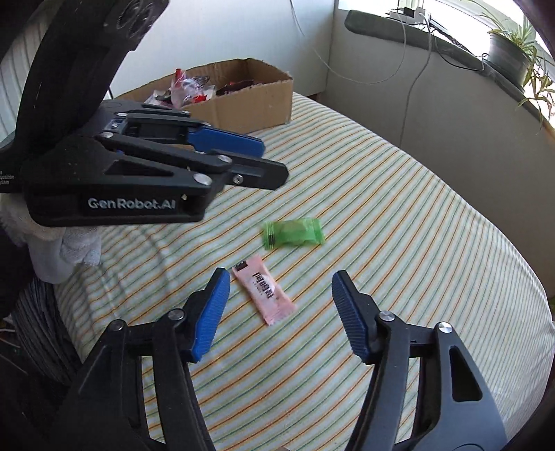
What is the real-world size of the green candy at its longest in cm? Around 4.9 centimeters.
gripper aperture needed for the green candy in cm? Around 2.2 centimeters.
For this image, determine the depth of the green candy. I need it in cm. Around 16.6 centimeters.
